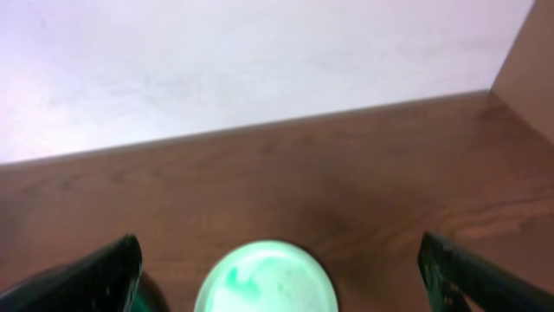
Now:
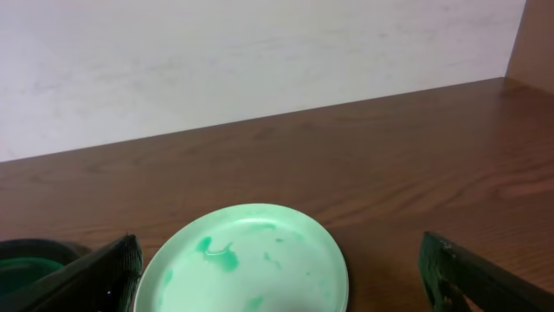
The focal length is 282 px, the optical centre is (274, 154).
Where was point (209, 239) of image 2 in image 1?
[236, 269]
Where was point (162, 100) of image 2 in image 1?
[172, 110]
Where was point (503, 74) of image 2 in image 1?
[489, 88]
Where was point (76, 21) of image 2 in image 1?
[86, 43]
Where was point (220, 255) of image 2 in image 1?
[246, 284]
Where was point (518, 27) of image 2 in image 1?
[509, 48]
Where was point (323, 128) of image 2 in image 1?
[322, 145]
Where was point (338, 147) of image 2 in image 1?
[335, 171]
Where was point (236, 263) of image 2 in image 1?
[258, 292]
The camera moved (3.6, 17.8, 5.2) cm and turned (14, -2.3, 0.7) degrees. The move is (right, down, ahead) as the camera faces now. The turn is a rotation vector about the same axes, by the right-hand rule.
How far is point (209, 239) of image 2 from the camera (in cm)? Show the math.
Same point in image 1: (236, 269)
Lens distortion: small
With the camera's turn undone = (236, 269) rotated by (-14, 2.3, -0.7) degrees = (245, 360)
Disparity in y = 360 - 239 = 121 px
Pixels from centre = 360 - 154 = 206 px
Depth = (focal length * move down - pixels from centre * move ahead) / disparity = (282 * 17.8 - 206 * 5.2) / 121 = (5019.6 - 1071.2) / 121 = 3948.4 / 121 = 32.6 cm
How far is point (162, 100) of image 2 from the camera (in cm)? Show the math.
Same point in image 1: (172, 110)
Lens distortion: small
With the camera's turn undone = (172, 110) rotated by (-14, 2.3, -0.7) degrees = (185, 181)
Disparity in y = 181 - 100 = 81 px
Pixels from centre = 181 - 154 = 27 px
Depth = (focal length * move down - pixels from centre * move ahead) / disparity = (282 * 17.8 - 27 * 5.2) / 81 = (5019.6 - 140.4) / 81 = 4879.2 / 81 = 60.2 cm
